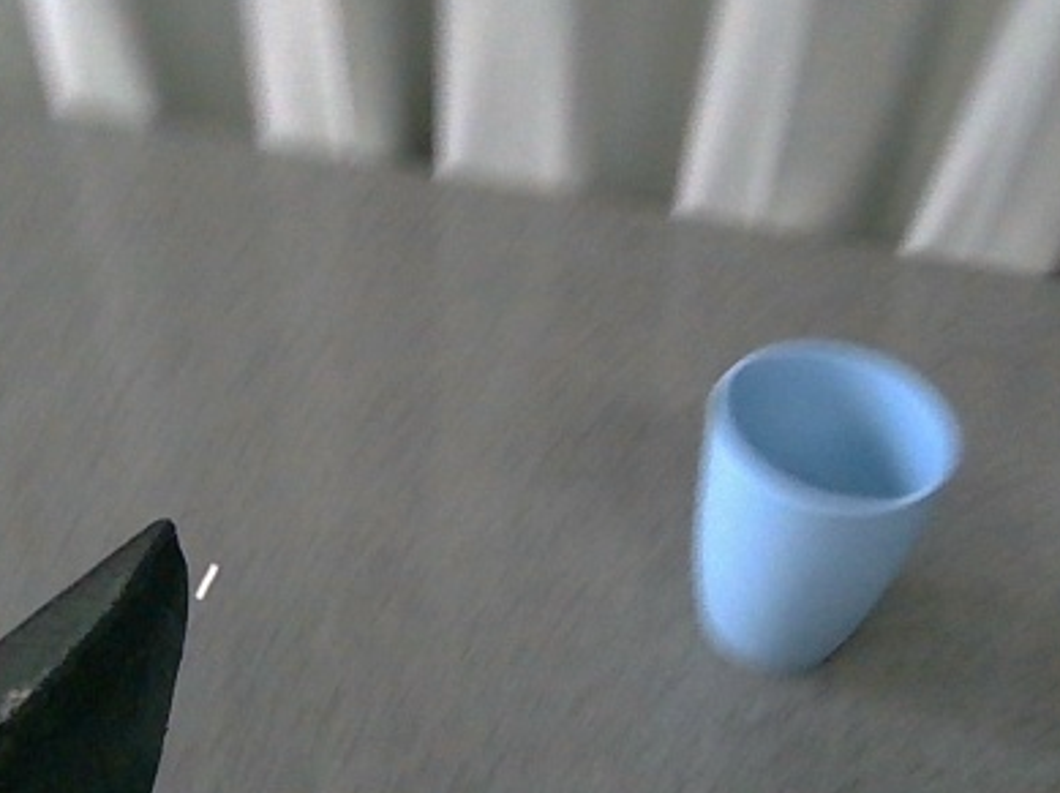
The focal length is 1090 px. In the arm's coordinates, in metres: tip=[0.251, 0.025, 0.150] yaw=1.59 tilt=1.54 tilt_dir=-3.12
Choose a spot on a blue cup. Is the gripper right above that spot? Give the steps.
Blue cup: at (829, 464)
Spot straight below the gripper: below the image
Error right in the image ≈ 0.117 m
Error up in the image ≈ 0.243 m
Image right, in the arm's axes = (cos(yaw), sin(yaw)) = (cos(1.59), sin(1.59)) = (-0.019, 1.000)
Image up, in the arm's axes = (-sin(yaw), cos(yaw)) = (-1.000, -0.019)
Move = error right × image right + error up × image up = 0.117 × (-0.019, 1.000) + 0.243 × (-1.000, -0.019) = (-0.245, 0.112) m
Goal = tip + move = (0.251, 0.025) + (-0.245, 0.112) = (0.006, 0.137) m
Length of the move = √((-0.245)² + 0.112²) = 0.269 m
Lined up (within 0.02 m)? 0.269 ≥ 0.02, so no
